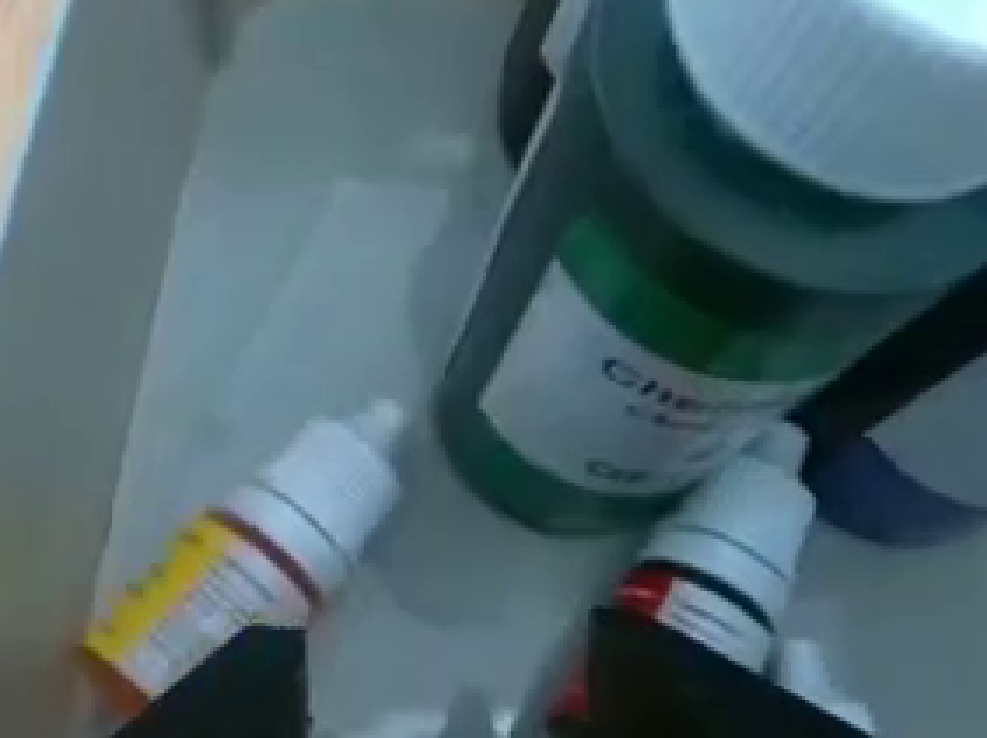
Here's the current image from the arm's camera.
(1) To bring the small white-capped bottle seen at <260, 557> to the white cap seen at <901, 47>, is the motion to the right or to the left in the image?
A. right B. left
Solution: A.
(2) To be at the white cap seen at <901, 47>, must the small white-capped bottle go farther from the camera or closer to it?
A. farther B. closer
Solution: B.
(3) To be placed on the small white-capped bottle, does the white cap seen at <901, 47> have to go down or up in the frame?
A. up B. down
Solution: B.
